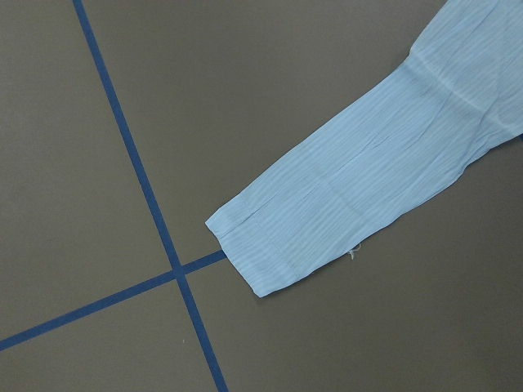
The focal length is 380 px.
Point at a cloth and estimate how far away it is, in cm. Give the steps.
Position in the image: (404, 142)
Endpoints: (351, 105), (433, 195)
Apparent span = √((433 - 351)² + (195 - 105)²) = 122 px
True span ≈ 13.1 cm
Depth = focal length × true span / apparent span = 380 × 13.1 / 122 = 40.8 cm
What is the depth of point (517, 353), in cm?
38.4
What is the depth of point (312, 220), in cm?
40.5
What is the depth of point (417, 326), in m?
0.39
